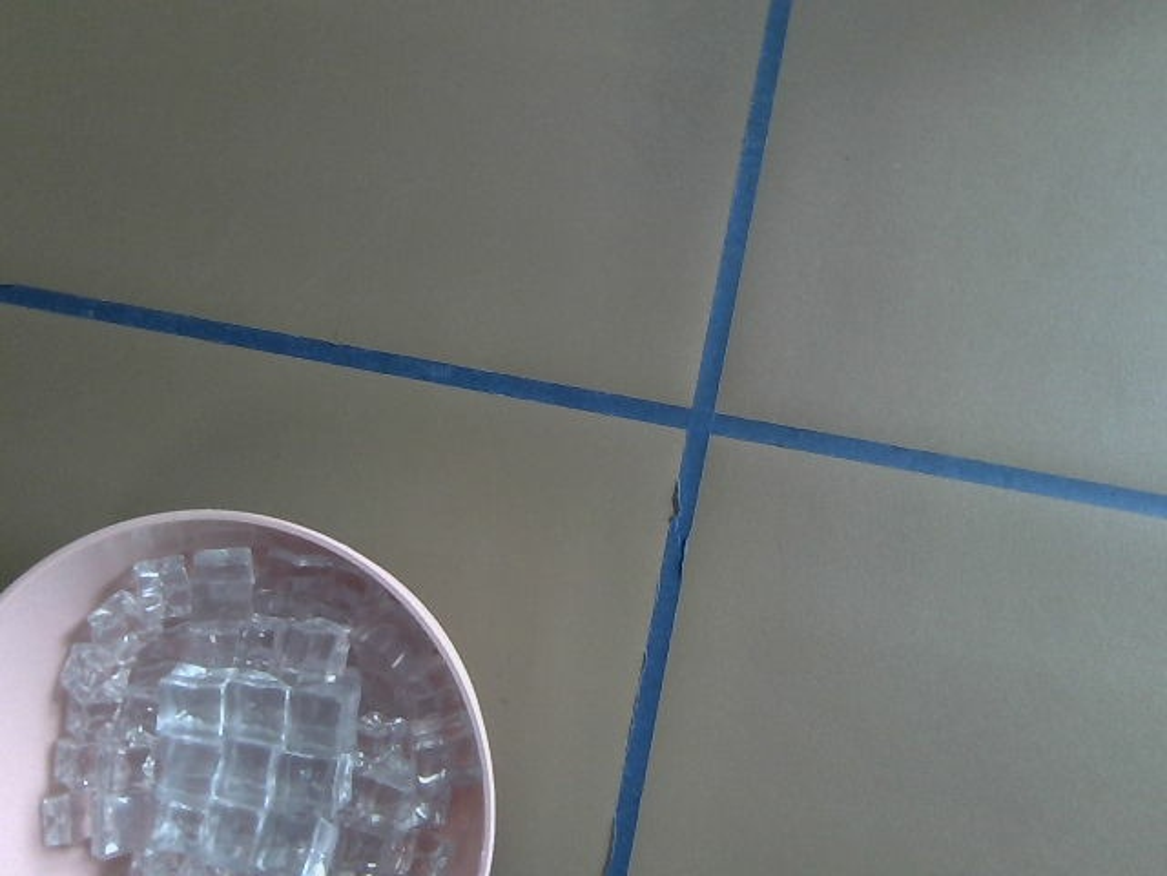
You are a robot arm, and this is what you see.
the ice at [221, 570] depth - 33.6 cm
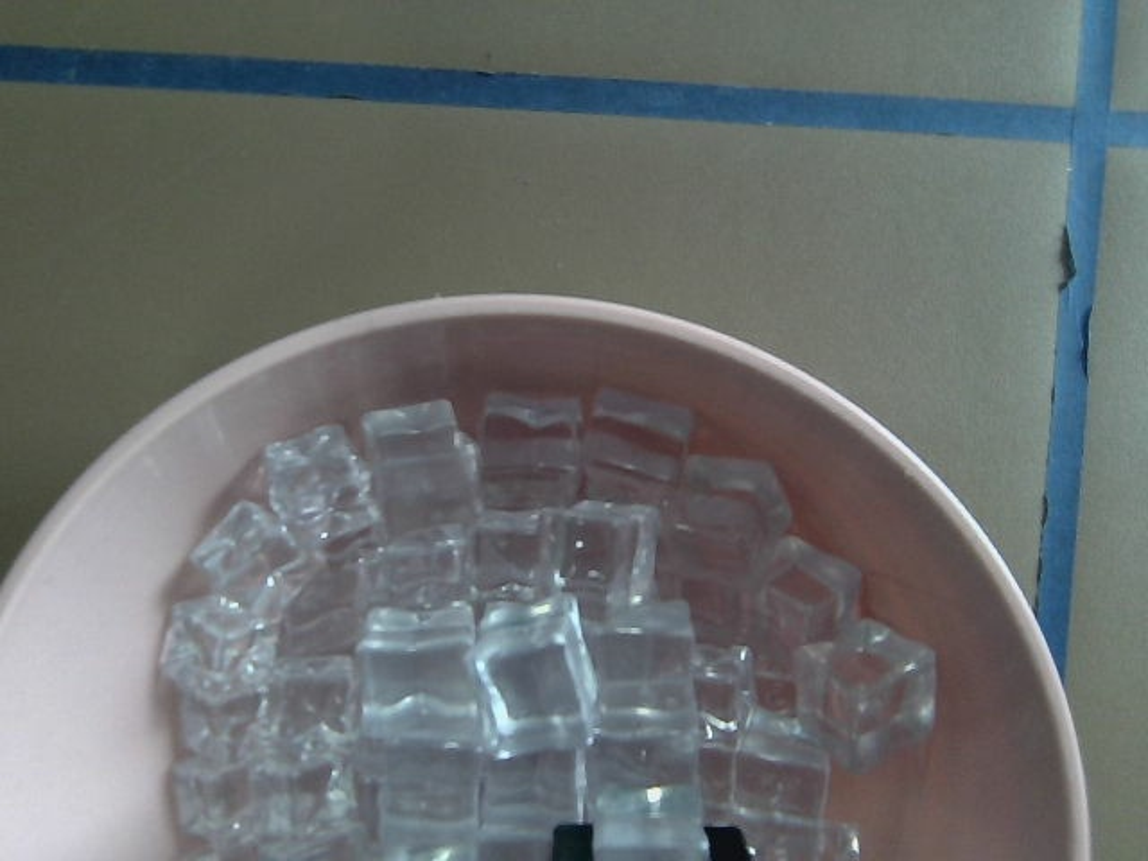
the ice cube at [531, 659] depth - 17.6 cm
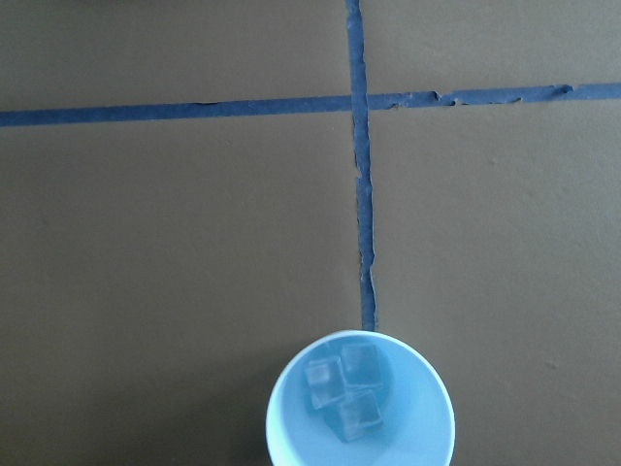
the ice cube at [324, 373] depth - 26.1 cm
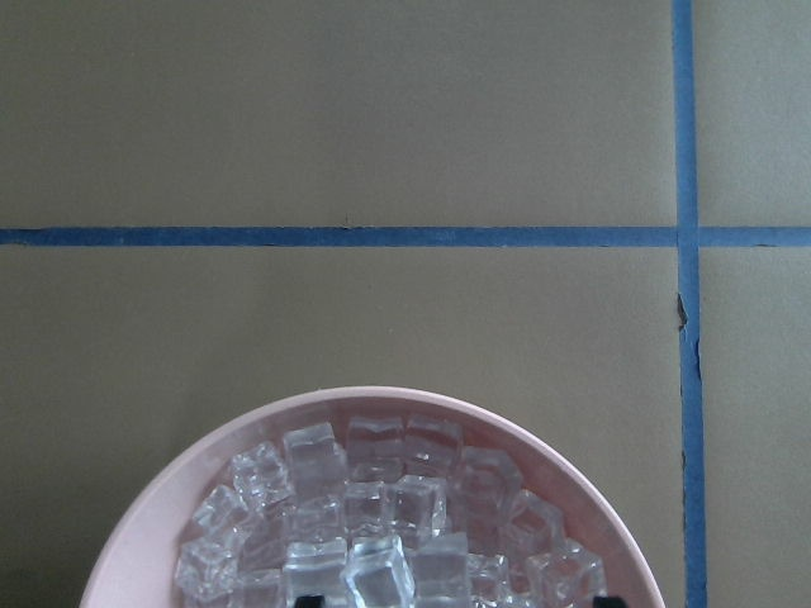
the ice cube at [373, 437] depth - 24.1 cm
